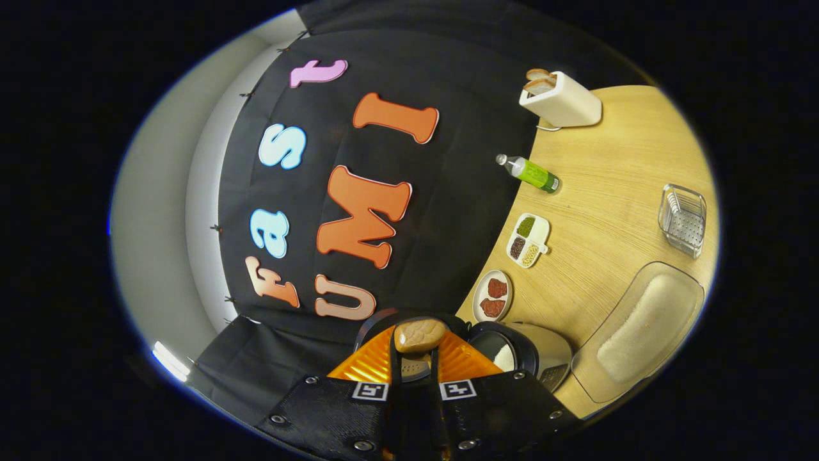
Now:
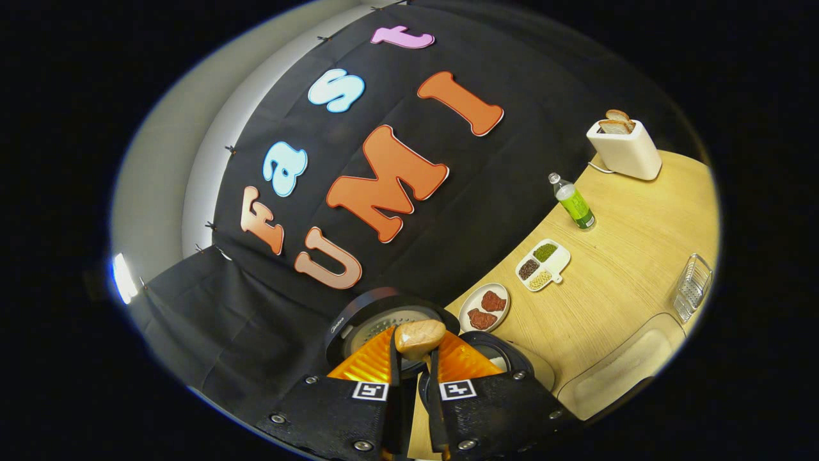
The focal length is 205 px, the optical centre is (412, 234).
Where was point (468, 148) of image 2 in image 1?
[420, 158]
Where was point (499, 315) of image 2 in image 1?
[506, 298]
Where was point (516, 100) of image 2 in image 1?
[444, 95]
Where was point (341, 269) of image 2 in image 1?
[357, 302]
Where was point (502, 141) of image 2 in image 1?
[448, 139]
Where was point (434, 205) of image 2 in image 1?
[411, 221]
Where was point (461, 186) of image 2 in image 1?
[428, 195]
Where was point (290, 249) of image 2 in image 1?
[306, 299]
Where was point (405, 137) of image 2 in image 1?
[360, 171]
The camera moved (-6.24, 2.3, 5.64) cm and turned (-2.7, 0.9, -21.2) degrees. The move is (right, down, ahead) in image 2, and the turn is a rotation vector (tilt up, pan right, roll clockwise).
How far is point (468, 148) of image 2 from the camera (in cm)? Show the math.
Same point in image 1: (420, 158)
Lens distortion: too large to triangulate
Depth by eye ≈ 59.9 cm
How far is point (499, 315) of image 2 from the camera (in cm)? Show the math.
Same point in image 1: (506, 298)
Lens distortion: too large to triangulate
Depth by eye ≈ 52.3 cm
